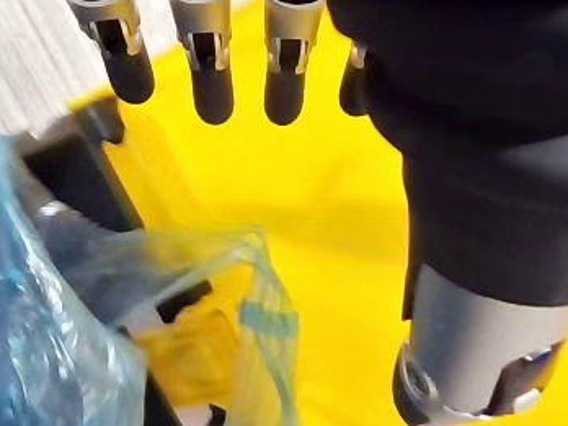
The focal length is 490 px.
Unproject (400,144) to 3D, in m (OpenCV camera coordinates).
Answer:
(0.016, -0.009, 0.066)

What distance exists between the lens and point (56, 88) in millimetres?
644

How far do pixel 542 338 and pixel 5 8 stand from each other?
70.6 centimetres

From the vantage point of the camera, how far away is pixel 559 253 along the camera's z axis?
0.07 m

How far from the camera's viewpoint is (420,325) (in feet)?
0.31

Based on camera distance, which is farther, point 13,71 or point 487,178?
point 13,71

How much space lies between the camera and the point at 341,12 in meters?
0.08

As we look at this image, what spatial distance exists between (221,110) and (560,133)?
5.64 inches

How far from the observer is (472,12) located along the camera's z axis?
0.06m

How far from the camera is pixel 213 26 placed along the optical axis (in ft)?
0.48

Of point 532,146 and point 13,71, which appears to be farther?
point 13,71

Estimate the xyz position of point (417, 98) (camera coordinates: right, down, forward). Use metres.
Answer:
(0.020, -0.017, 0.073)

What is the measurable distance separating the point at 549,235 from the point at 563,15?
0.104 ft

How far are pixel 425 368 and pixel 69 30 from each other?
71.6cm

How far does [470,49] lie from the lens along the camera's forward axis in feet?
0.21

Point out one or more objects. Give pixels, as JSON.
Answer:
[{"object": "large trash can", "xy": [85, 175]}]

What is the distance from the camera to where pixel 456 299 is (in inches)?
3.28
